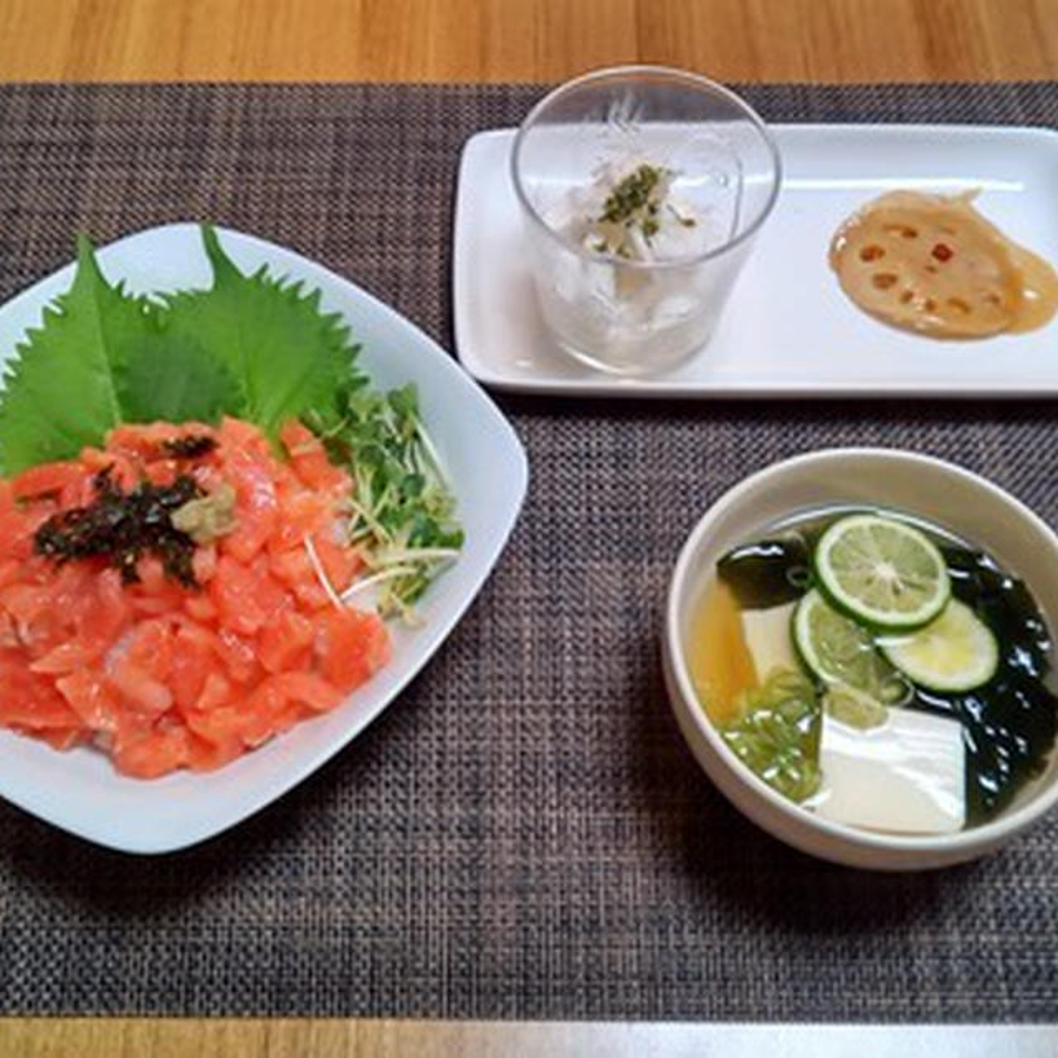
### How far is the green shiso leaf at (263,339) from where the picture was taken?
58.7 cm

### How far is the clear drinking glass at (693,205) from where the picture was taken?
62.2 cm

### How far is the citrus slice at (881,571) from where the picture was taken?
53.4 cm

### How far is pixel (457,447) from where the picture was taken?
57.2 cm

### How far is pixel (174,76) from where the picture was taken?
67.8 cm

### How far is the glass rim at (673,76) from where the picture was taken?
62.7 cm

